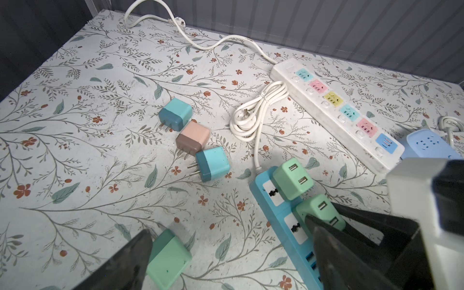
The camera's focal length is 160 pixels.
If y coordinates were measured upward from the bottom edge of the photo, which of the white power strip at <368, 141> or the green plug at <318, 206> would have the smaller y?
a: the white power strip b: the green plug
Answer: b
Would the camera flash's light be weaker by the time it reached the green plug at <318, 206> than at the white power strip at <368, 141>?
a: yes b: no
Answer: b
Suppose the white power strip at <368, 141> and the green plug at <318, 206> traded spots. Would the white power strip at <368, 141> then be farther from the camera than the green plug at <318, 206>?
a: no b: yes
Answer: a
